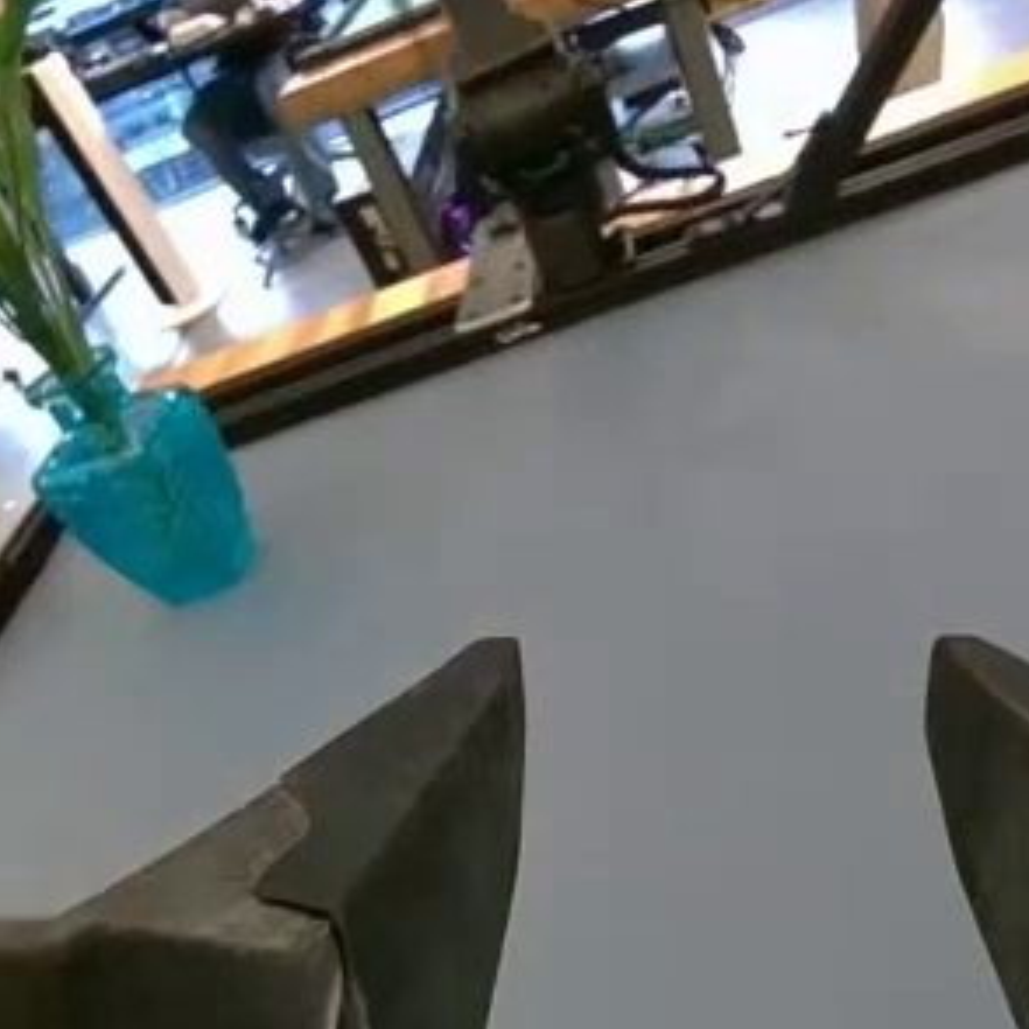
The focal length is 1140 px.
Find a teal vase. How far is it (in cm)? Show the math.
Pixel: (152, 502)
Edge pixels: (84, 375), (197, 600)
Apparent size = sqrt((197 - 84)^2 + (600 - 375)^2) = 252 px
Real size: about 12.4 cm
Distance from the camera = focal length * real size / apparent size = 1140 * 12.4 / 252 = 56.1 cm
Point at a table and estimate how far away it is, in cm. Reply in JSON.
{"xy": [610, 523], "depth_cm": 50.2}
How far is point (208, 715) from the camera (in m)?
0.49
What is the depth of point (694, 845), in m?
0.34
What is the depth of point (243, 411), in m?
0.73
